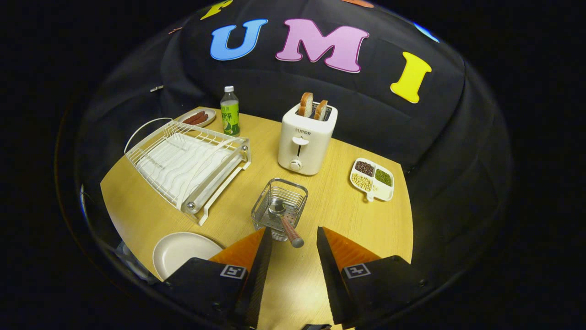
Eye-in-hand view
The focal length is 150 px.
- distance from pixel (390,261) to the green bottle at (230,112): 0.50m
- camera-nearest of pixel (240,74) and the white toaster: the white toaster
- point-to-point distance pixel (295,154)–pixel (420,184): 0.76m
- est. distance the wooden table at (357,220) to pixel (208,104): 0.93m
